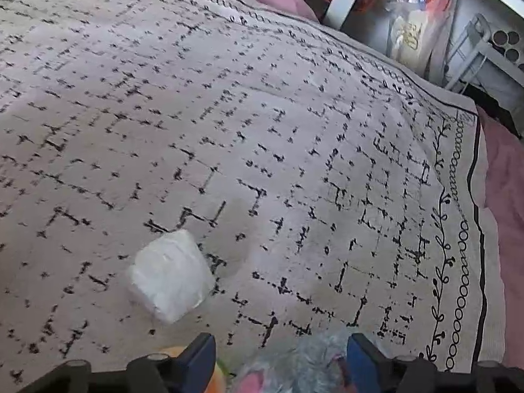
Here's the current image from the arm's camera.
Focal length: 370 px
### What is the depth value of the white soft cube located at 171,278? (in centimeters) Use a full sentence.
From the viewpoint of this photo, the white soft cube located at 171,278 is 18.5 centimeters away.

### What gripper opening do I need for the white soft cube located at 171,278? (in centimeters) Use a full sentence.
The physical width of the white soft cube located at 171,278 comes out to 4.1 centimeters.

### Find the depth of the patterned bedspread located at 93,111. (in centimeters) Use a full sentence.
The patterned bedspread located at 93,111 has a depth from the camera of 26.5 centimeters.

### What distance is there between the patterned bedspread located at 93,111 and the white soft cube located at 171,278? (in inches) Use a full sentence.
The distance of the patterned bedspread located at 93,111 from the white soft cube located at 171,278 is about 7.2 inches.

